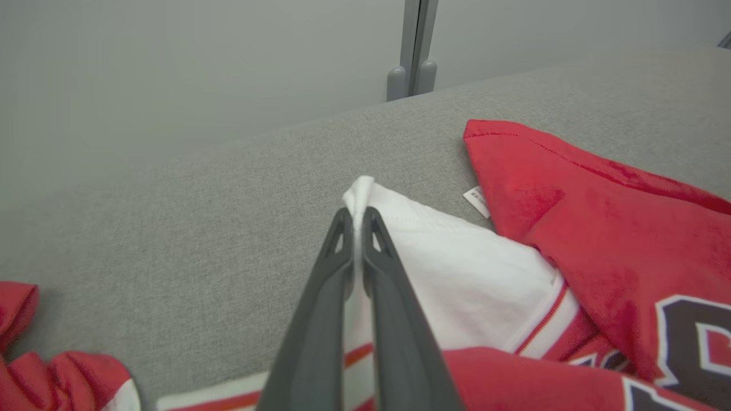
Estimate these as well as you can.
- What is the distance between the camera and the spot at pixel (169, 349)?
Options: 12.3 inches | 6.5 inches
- 6.5 inches
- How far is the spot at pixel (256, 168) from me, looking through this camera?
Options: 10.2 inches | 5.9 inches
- 10.2 inches
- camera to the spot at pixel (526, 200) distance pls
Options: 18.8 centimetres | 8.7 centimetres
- 18.8 centimetres
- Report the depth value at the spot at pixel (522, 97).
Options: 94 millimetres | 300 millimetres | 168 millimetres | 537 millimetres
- 300 millimetres
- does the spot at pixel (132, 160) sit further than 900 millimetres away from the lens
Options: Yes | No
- No
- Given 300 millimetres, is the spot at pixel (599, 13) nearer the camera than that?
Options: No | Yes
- No
